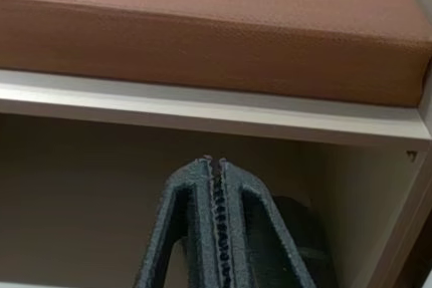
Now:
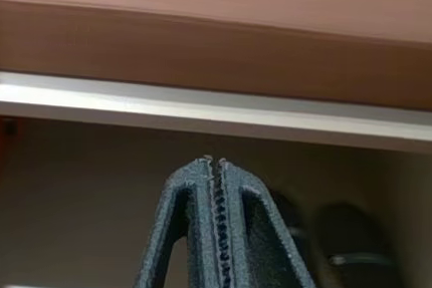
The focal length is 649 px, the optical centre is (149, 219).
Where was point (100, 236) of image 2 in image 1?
[36, 229]
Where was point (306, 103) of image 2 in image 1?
[213, 93]
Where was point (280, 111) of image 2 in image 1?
[185, 101]
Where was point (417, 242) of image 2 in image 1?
[346, 235]
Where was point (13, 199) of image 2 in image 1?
out of view
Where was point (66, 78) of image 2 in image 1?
out of view
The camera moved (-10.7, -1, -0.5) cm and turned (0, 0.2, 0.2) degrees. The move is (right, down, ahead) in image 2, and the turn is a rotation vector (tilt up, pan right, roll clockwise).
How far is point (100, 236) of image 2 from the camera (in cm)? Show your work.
In image 1: (36, 229)
Lens distortion: small
Corrected for the turn = (36, 229) rotated by (0, -0.2, -0.2) degrees = (34, 229)
Shift in x = 34 - 100 = -66 px
Pixels from centre = 34 - 149 = -115 px
Depth = (focal length · move right - pixels from centre · move ahead) / shift = (649 · (-10.7) - (-115) · (-0.5)) / (-66) = (-6944.3 - 57.5) / (-66) = -7001.8 / (-66) = 106.1 cm
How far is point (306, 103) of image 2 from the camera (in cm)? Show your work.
In image 1: (213, 93)
Lens distortion: small
Corrected for the turn = (213, 93) rotated by (0, -0.2, -0.2) degrees = (210, 93)
Shift in x = 210 - 306 = -96 px
Pixels from centre = 210 - 149 = 61 px
Depth = (focal length · move right - pixels from centre · move ahead) / shift = (649 · (-10.7) - 61 · (-0.5)) / (-96) = (-6944.3 - (-30.5)) / (-96) = -6913.8 / (-96) = 72.0 cm
